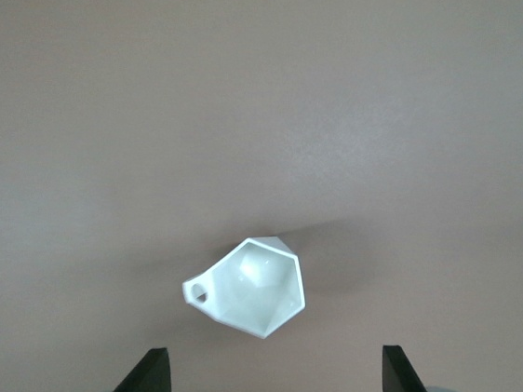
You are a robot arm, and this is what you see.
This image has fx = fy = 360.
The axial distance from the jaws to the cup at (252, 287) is 0.22m.
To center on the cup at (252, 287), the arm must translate left.
